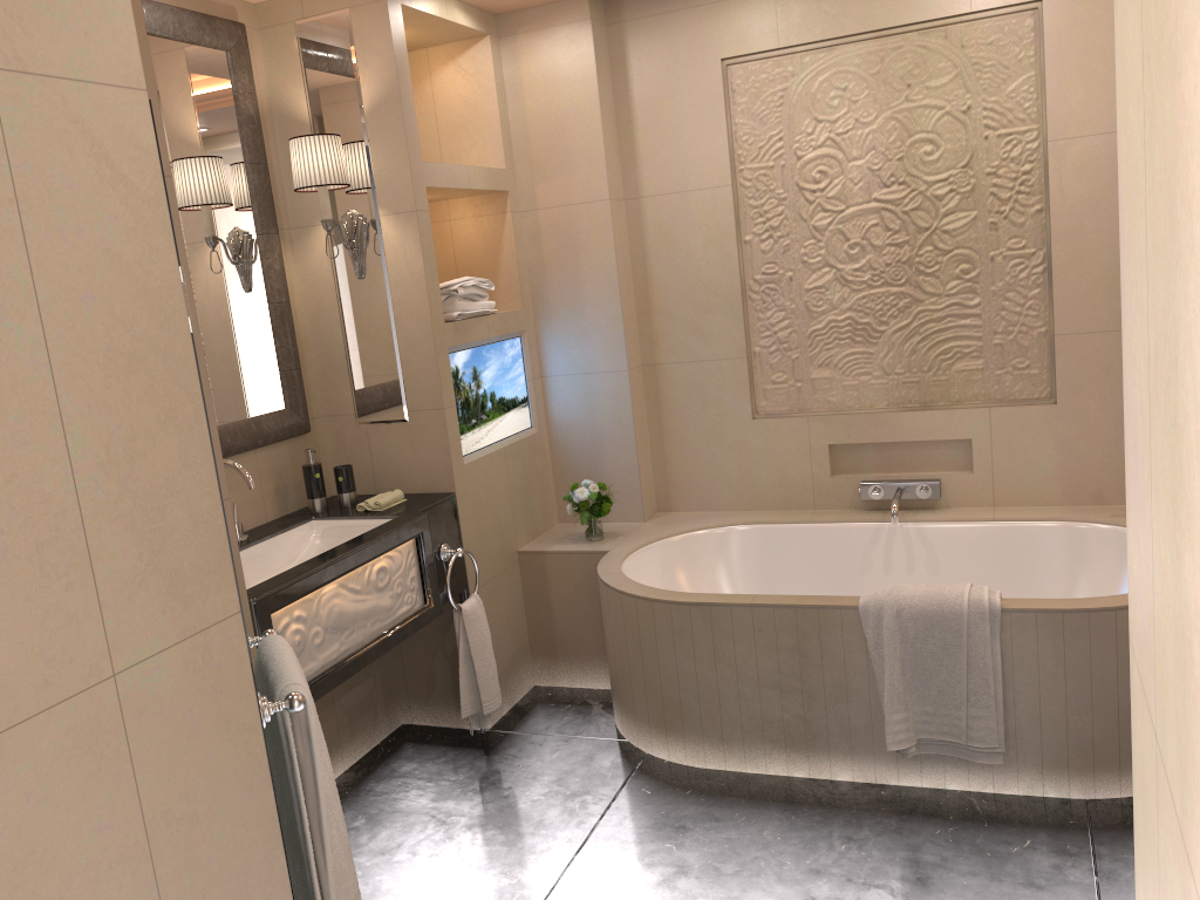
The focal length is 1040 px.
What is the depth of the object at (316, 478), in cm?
338.3
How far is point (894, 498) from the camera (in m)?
3.670
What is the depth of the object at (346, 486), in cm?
342.6
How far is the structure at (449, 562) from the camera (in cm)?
337.4
